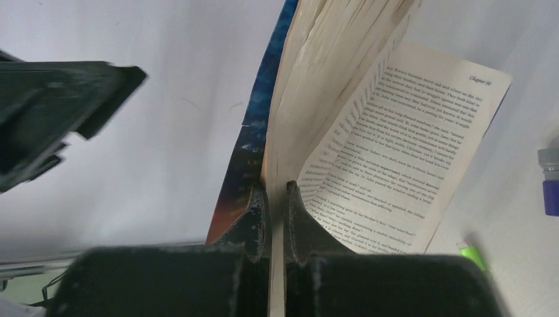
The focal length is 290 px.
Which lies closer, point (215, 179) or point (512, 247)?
point (512, 247)

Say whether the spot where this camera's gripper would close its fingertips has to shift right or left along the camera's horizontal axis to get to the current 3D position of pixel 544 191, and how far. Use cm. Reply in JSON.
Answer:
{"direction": "right", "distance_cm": 23.2}

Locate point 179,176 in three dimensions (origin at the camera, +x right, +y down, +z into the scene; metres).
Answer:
(-0.238, 0.042, 0.659)

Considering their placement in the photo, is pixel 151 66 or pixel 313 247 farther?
pixel 151 66

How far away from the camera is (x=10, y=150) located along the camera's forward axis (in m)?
0.148

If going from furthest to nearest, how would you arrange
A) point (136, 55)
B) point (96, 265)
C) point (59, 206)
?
point (59, 206)
point (136, 55)
point (96, 265)

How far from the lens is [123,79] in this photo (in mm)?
243

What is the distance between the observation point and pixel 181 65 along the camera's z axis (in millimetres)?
532

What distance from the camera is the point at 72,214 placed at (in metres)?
0.605

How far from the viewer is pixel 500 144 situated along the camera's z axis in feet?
0.926

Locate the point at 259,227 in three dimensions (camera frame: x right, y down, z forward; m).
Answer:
(-0.007, 0.022, 0.091)

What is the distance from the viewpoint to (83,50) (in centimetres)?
46.1

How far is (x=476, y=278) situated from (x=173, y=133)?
62.3 cm

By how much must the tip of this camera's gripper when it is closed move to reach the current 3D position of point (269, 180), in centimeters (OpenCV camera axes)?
(-0.4, -0.6, -1.4)

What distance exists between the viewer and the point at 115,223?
657 millimetres

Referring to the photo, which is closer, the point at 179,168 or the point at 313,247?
the point at 313,247

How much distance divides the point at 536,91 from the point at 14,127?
39.6cm

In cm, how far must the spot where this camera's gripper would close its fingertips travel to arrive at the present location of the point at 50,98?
13.3

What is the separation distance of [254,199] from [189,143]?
0.540 m

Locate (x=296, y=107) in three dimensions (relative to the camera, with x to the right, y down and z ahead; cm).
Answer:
(0.7, -2.4, 13.5)

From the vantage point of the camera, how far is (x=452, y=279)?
0.031 meters

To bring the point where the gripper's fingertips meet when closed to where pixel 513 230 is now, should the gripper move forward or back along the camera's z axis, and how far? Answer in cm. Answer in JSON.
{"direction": "forward", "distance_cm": 11.8}

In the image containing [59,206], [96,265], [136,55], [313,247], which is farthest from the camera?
[59,206]

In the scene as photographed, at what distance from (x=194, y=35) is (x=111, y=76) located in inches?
15.77

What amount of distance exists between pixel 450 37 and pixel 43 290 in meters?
0.913

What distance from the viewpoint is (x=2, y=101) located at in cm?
14.4

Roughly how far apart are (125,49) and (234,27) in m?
0.195
